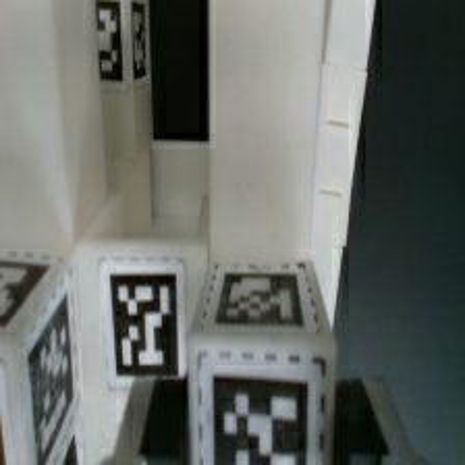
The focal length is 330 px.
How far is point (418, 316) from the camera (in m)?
0.214
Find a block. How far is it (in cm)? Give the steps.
Location: (262, 347)
Endpoints: (189, 364), (333, 364)
Size in pixels = 333 - 189 = 144 px
Actual size: about 2.9 cm
Distance = focal length * actual size / size in pixels = 330 * 2.9 / 144 = 6.6 cm
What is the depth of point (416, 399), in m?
0.225
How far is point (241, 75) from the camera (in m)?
0.093
